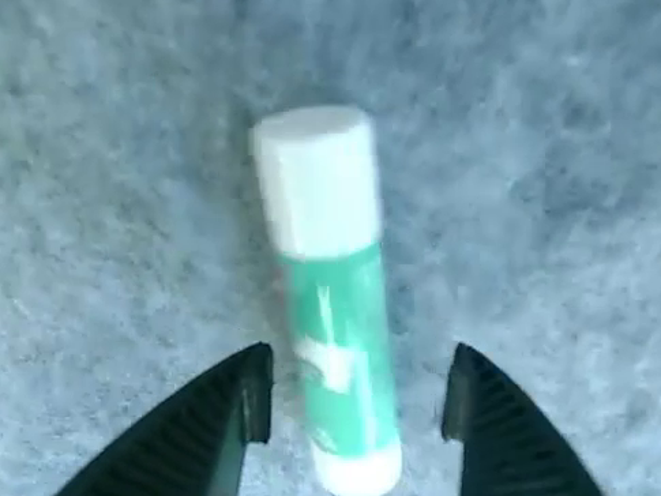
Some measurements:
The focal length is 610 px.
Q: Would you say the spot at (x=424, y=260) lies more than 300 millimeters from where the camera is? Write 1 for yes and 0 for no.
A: 0
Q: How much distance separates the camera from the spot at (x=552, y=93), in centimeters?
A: 10.9 centimeters.
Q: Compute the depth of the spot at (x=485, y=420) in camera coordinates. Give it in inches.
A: It's about 4.1 inches away.
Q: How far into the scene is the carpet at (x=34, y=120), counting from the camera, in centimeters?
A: Approximately 11.7 centimeters.
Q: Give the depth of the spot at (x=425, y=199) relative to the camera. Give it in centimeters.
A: The depth is 11.9 centimeters.
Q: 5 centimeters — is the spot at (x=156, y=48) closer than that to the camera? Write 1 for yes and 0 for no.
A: 0
